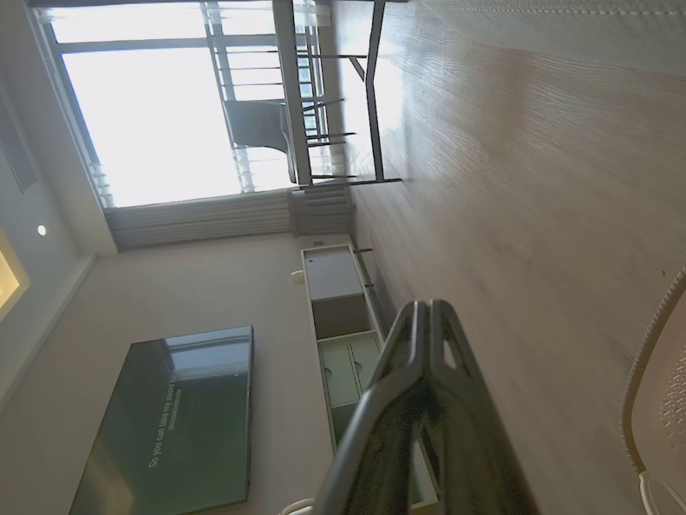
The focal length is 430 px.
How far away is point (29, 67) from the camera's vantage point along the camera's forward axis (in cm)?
339.2

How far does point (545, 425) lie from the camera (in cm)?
92.2

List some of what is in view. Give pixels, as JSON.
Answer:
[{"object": "TV", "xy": [165, 427]}]

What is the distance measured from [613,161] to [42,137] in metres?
4.091

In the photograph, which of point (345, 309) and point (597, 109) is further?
point (345, 309)

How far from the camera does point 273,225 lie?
3981mm

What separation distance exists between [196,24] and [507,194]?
11.144 ft

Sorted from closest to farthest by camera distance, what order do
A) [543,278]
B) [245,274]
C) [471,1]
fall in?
[471,1] → [543,278] → [245,274]

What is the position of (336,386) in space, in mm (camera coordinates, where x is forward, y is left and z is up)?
(1995, 18, -582)

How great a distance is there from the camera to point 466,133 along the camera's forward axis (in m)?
1.146

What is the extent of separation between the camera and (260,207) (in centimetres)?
390.3

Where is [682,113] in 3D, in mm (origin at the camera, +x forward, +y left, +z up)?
(445, -410, 175)

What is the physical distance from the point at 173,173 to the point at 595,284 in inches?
151.62

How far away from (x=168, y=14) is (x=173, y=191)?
1.401 metres

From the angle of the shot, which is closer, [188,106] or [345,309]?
[345,309]

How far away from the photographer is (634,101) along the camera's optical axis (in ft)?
1.710

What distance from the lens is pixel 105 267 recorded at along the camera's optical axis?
393.1 centimetres

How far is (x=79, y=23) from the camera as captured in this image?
3445 mm
